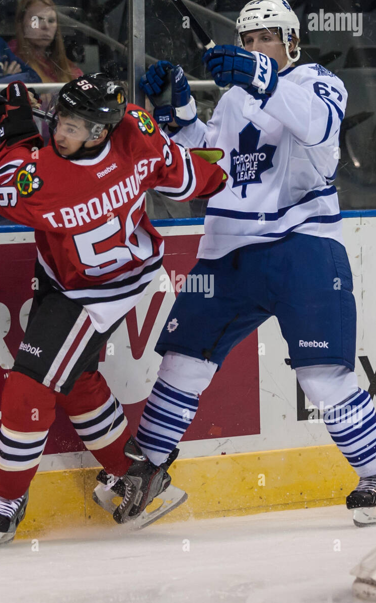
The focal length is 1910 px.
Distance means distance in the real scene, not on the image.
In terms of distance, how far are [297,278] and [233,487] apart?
115cm

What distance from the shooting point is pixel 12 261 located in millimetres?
5906

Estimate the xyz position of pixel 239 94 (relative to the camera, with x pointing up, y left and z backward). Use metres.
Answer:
(0.63, -0.16, -5.76)

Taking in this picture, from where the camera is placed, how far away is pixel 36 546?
5.65 meters

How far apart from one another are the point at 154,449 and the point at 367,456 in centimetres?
65

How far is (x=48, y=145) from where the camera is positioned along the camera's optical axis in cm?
527

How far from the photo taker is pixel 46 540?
5.84 metres

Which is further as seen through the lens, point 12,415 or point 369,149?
point 369,149

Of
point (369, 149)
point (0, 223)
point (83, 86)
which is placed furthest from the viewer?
point (369, 149)

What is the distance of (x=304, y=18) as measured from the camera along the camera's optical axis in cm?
686

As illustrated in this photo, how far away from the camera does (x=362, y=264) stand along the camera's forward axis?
6813mm

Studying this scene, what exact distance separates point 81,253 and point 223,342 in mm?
764

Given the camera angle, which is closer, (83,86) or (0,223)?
(83,86)

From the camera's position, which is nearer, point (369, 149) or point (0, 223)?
point (0, 223)

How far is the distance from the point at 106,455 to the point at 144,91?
1166 mm

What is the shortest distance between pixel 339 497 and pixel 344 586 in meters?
1.93

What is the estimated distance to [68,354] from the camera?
5.29 m

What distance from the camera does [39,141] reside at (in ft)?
17.2

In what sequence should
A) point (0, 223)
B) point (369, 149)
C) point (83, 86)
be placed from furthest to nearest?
point (369, 149) > point (0, 223) > point (83, 86)

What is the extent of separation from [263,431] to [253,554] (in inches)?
45.0

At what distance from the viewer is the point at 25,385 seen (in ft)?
17.2

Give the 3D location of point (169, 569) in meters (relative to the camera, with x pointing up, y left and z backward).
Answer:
(-0.73, 0.05, -5.22)

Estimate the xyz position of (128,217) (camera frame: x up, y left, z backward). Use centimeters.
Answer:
(24, 17, -534)
